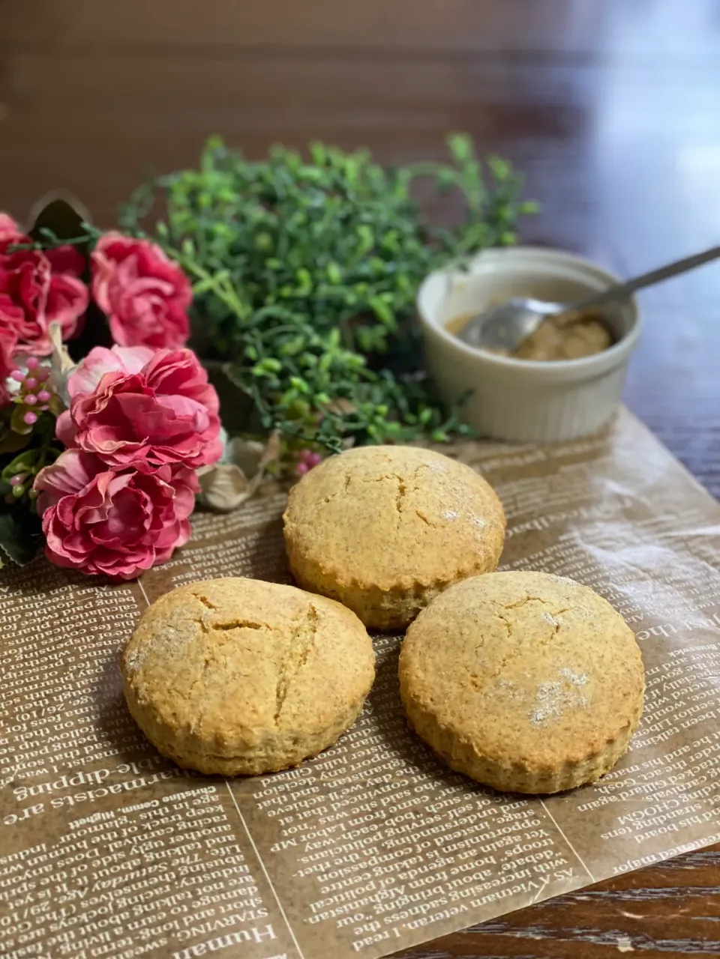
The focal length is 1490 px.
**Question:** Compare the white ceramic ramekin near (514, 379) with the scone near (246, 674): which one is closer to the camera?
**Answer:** The scone.

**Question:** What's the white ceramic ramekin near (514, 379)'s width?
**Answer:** 80 millimeters.

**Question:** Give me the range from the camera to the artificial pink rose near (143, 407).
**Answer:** 433 millimeters.

